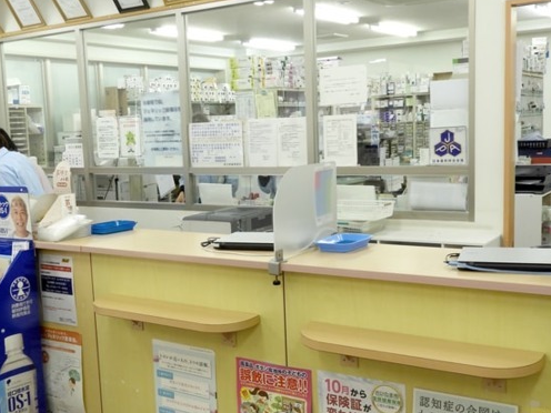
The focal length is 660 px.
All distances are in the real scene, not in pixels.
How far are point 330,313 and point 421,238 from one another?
1900mm

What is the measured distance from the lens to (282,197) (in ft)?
7.60

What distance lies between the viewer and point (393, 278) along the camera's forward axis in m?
2.09

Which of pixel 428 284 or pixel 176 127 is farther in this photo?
pixel 176 127

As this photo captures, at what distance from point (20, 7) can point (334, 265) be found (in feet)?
14.7

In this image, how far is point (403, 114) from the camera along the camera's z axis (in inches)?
172

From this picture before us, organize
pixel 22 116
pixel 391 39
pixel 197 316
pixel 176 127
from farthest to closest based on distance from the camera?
pixel 391 39
pixel 22 116
pixel 176 127
pixel 197 316

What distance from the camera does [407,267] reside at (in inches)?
85.1

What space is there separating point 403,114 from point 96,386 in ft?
8.67

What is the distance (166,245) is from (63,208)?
0.57m

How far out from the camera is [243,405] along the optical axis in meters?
2.43

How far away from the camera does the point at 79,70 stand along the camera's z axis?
17.6 ft

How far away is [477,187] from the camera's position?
3.98 m

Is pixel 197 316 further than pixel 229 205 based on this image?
No

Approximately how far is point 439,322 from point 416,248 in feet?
1.46

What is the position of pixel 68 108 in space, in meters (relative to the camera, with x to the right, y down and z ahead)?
(-1.89, -0.90, 5.87)

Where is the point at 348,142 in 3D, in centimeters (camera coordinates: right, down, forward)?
(47, -42, 438)

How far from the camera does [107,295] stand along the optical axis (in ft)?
8.98

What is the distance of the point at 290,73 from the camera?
4574 mm

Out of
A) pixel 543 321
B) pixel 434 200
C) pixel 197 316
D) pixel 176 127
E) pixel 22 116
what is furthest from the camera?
pixel 22 116

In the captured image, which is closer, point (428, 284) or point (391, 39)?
point (428, 284)

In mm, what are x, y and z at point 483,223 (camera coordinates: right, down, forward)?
(1218, 103, 3972)

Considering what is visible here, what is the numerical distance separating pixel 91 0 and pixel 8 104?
1358 millimetres
